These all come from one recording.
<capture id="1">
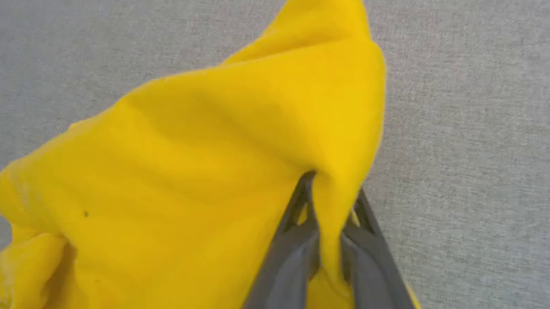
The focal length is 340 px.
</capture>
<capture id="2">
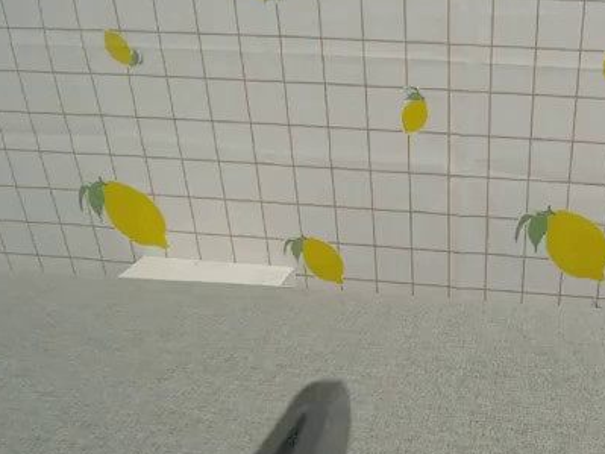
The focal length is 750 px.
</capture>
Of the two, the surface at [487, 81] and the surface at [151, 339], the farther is the surface at [487, 81].
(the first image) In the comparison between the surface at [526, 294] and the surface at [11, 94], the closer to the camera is the surface at [526, 294].
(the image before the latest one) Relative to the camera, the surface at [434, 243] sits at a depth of 0.142 metres.
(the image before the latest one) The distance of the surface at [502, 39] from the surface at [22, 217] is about 0.248 metres.
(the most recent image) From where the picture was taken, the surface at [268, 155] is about 0.983 metres away.
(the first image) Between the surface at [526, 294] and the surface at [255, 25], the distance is 0.200 metres.
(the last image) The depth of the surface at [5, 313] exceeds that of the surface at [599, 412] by 0.155 metres.
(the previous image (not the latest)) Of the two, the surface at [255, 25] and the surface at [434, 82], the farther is the surface at [255, 25].
